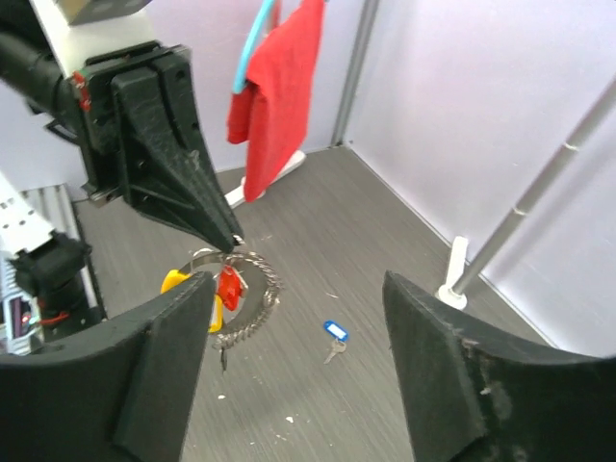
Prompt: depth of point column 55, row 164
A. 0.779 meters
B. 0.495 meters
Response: A.

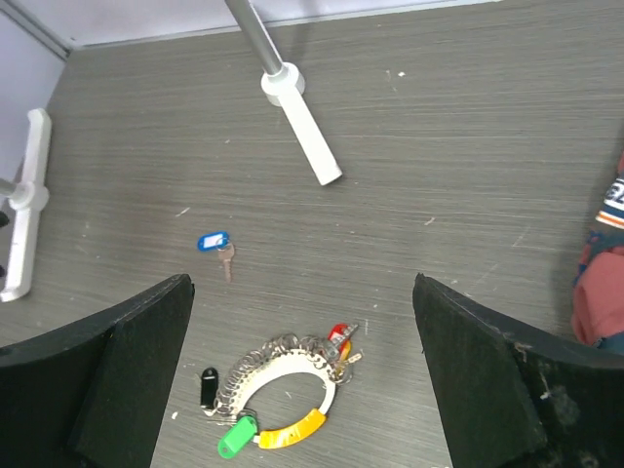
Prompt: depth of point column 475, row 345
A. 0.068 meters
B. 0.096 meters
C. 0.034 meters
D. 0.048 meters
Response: B.

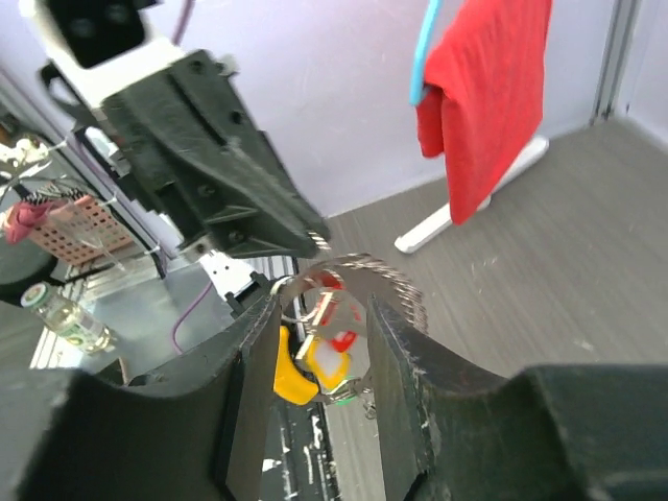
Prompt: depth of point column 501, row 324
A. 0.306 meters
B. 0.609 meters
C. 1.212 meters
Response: B.

